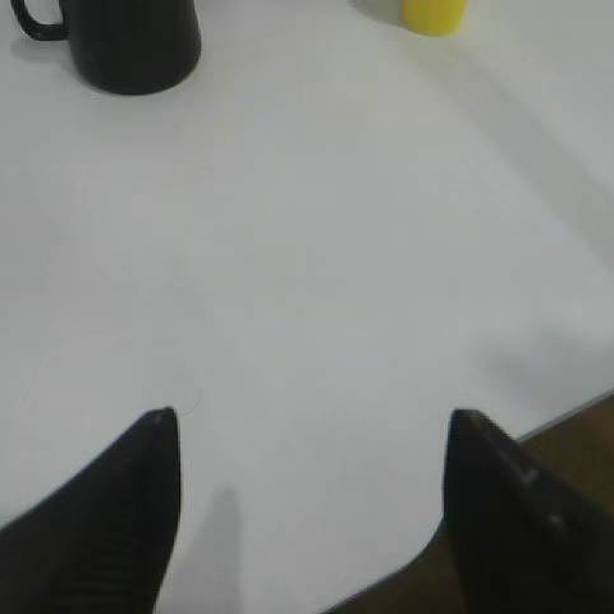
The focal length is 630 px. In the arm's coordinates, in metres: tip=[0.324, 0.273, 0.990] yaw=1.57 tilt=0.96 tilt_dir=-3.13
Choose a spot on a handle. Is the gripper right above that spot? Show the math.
Handle: pixel (37, 31)
Spot straight below the gripper: (310, 599)
Offset right in the image ~ -0.182 m
Offset up in the image ~ 0.340 m
Image right, in the arm's axes = (cos(yaw), sin(yaw)) = (cos(1.57), sin(1.57)) = (0.001, 1.000)
Image up, in the arm's axes = (-sin(yaw), cos(yaw)) = (-1.000, 0.001)
Move = offset right * image right + offset up * image up = -0.182 * (0.001, 1.000) + 0.340 * (-1.000, 0.001) = (-0.340, -0.182) m
Goal = tip + move = (0.324, 0.273) + (-0.340, -0.182) = (-0.016, 0.091) m
Length of the move = sqrt((-0.340)**2 + (-0.182)**2) = 0.386 m
Lined up (within 0.02 m)? 0.386 >= 0.02, so no
